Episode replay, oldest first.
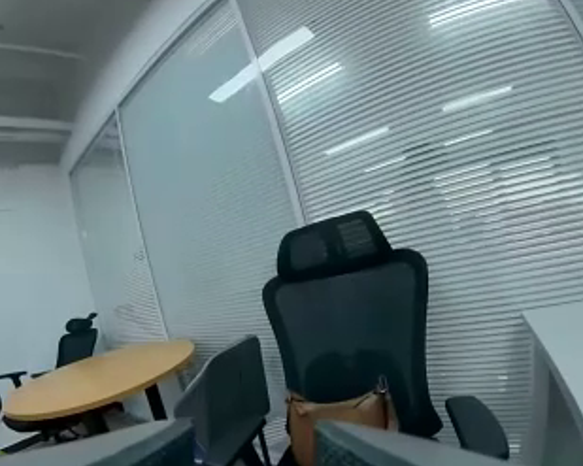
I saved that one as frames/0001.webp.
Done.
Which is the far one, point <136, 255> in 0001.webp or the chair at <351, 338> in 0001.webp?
point <136, 255> in 0001.webp
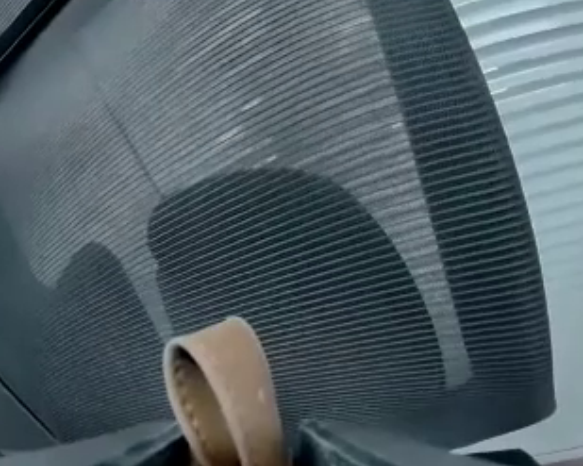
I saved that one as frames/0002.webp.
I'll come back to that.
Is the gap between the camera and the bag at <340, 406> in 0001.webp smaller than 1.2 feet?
no
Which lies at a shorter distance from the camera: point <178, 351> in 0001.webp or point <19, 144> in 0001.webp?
point <178, 351> in 0001.webp
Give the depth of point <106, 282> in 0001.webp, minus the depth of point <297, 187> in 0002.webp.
6.0 feet
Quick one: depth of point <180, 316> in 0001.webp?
4.9 feet
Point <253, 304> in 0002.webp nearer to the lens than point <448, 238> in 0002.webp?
no
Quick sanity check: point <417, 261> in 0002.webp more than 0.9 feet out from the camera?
no
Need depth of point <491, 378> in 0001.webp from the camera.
2.6 feet
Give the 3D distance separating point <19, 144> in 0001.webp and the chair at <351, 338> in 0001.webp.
10.8 feet
